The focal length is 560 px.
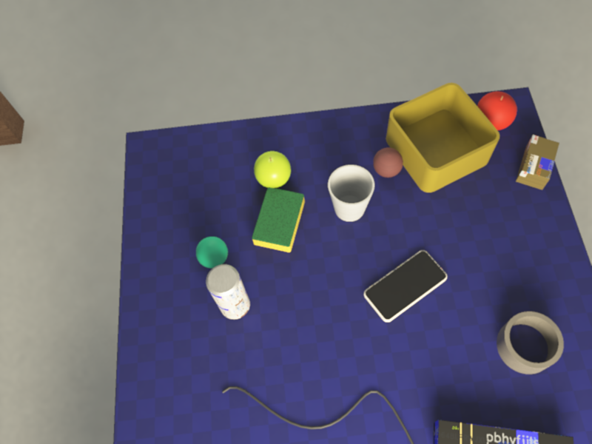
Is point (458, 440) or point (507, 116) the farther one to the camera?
point (507, 116)

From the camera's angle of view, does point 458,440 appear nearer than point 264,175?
Yes

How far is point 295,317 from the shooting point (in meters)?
0.989

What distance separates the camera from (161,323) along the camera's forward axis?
0.997m

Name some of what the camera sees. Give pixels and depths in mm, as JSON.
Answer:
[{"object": "ball", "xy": [388, 162], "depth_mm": 1054}, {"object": "bin", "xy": [441, 136], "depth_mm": 1132}, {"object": "can", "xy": [228, 291], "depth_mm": 874}]

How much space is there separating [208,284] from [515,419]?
0.531 m

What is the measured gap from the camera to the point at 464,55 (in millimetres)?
2060

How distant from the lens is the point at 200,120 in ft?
6.547

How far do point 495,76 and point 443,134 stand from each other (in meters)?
1.029

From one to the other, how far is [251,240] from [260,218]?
0.154ft

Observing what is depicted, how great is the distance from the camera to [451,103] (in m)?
1.135

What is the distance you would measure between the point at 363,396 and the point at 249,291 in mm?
268

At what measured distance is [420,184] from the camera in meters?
1.075

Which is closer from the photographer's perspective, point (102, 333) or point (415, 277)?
point (415, 277)

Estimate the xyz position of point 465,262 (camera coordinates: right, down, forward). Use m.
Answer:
(0.304, 0.073, 1.016)

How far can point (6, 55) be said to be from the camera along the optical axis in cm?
218.1

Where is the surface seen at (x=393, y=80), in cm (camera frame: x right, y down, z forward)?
(35.0, -50.9, 202.8)

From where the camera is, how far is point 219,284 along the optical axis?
880mm
